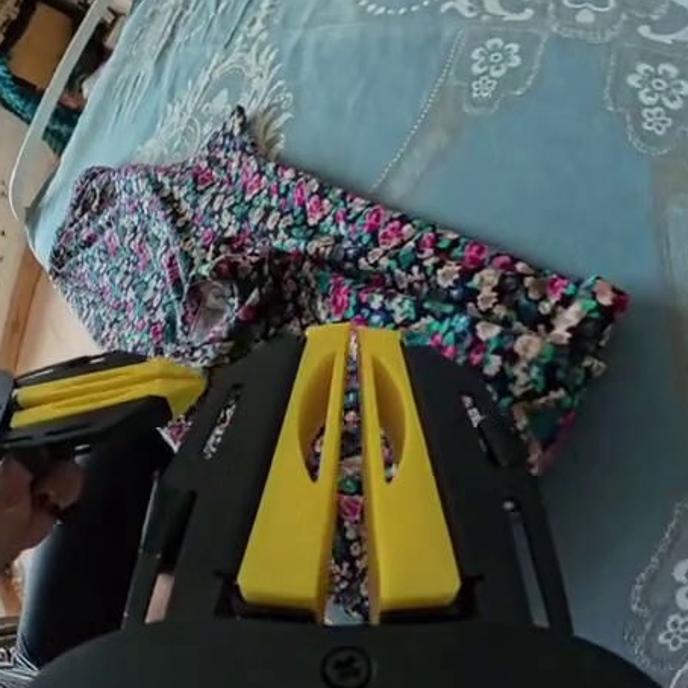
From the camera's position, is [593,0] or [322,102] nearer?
[593,0]

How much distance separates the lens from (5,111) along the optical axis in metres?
2.242

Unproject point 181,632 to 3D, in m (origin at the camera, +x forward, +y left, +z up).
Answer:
(0.048, 0.022, -0.039)

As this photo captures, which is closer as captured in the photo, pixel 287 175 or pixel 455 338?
pixel 455 338

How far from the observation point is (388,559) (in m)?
0.064

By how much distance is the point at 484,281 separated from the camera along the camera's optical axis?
0.250 metres

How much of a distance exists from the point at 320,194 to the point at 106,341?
0.374 m

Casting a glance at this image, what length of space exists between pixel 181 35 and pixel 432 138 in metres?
0.656

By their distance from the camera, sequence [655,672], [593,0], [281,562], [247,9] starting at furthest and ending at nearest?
[247,9] → [593,0] → [655,672] → [281,562]

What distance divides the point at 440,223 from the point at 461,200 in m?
0.023

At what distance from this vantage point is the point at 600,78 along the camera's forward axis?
0.789 ft

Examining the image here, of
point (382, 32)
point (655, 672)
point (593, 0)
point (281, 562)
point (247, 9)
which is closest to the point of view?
point (281, 562)

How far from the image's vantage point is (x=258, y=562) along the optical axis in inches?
2.48

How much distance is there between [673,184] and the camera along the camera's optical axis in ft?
0.687

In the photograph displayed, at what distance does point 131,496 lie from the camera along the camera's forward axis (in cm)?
46.1

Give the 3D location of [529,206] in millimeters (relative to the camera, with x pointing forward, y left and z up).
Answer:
(265, -126, 93)

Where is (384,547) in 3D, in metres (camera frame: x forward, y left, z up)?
(0.066, -0.007, -0.034)

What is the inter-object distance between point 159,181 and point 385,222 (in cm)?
35.2

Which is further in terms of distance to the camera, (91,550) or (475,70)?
(91,550)

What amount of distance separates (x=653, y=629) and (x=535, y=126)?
341 mm

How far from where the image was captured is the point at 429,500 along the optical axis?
7.3 cm

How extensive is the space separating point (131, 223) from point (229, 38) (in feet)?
1.048

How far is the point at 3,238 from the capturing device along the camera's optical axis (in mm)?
2690
